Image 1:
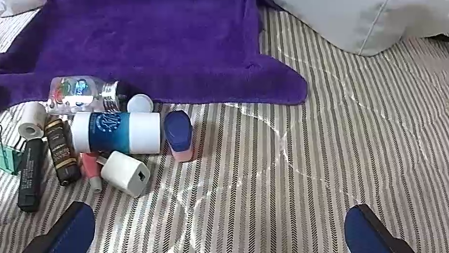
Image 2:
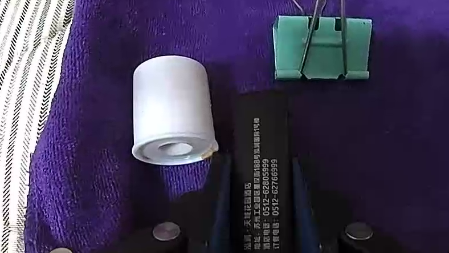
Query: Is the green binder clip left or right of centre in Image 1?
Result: left
